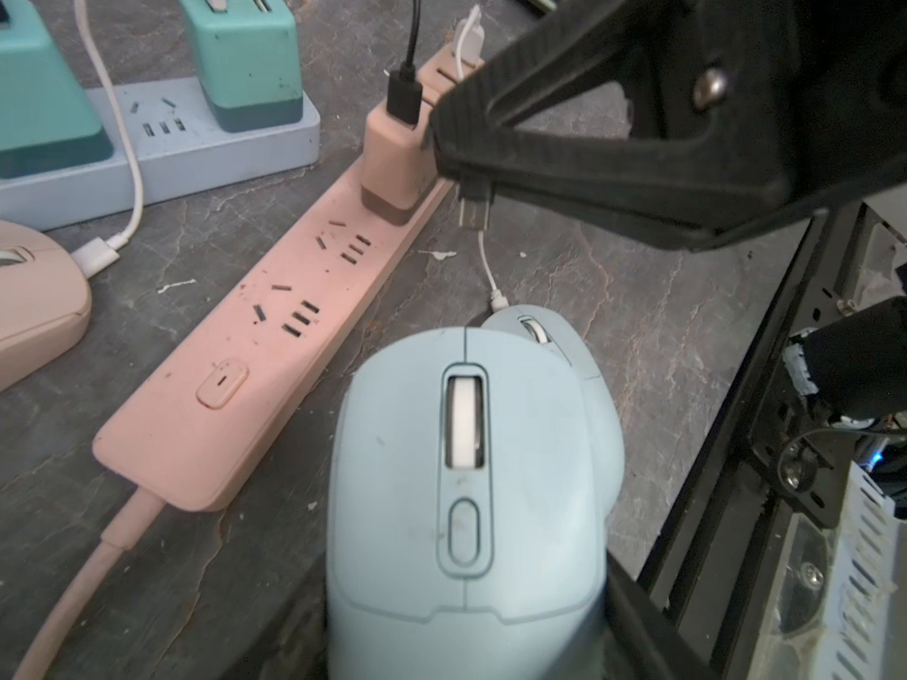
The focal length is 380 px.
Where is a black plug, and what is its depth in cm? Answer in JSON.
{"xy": [404, 88], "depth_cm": 14.8}
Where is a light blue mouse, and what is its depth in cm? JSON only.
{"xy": [479, 463], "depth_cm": 7.5}
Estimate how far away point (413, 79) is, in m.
0.15
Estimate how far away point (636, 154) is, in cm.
8.7
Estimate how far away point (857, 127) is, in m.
0.07
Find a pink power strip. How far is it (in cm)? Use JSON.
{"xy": [192, 430], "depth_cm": 13.4}
